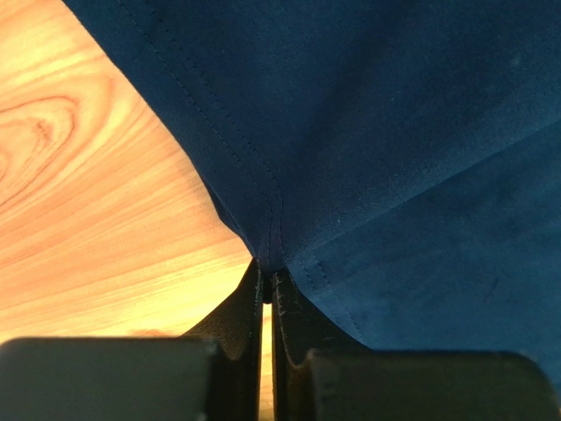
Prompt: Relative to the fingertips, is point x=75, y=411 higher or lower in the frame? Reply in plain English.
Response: Point x=75, y=411 is lower in the frame.

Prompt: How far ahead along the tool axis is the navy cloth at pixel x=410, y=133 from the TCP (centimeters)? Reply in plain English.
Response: The along-axis distance from the fingertips to the navy cloth at pixel x=410, y=133 works out to 2.4 centimeters.

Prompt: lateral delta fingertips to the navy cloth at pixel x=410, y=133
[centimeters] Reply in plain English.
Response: I need to move sideways to line up with the navy cloth at pixel x=410, y=133, and the move is 4.7 centimeters right.

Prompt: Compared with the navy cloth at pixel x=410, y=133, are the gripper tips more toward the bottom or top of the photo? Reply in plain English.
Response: The gripper tips are closer to the bottom edge than the navy cloth at pixel x=410, y=133.

